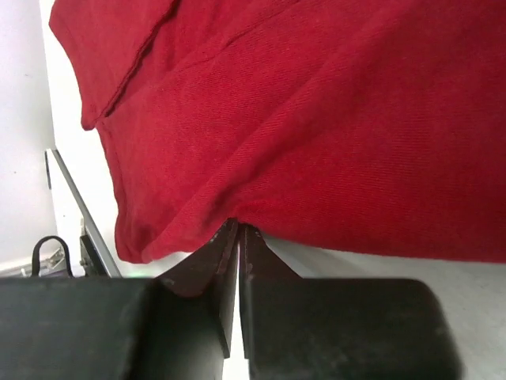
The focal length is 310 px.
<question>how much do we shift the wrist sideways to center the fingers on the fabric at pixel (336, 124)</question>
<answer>33 mm to the right.</answer>
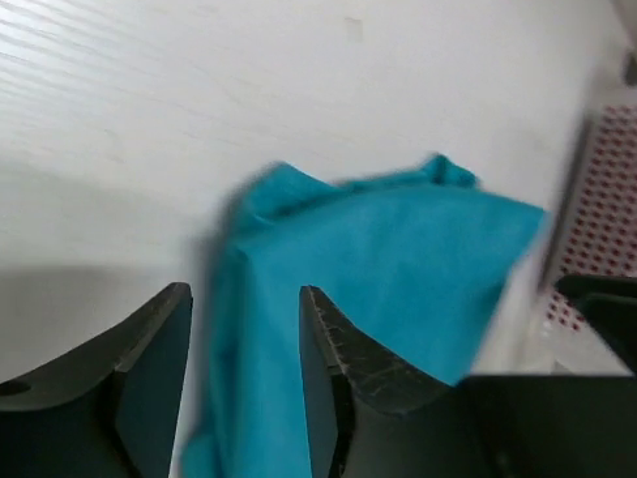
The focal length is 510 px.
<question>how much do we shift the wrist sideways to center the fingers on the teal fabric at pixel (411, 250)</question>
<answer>82 mm to the right.</answer>
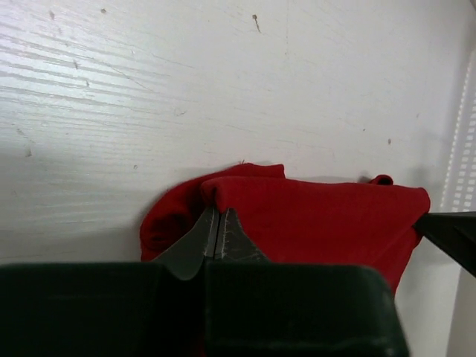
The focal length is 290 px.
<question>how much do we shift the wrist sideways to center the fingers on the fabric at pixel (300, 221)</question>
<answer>50 mm to the right.</answer>
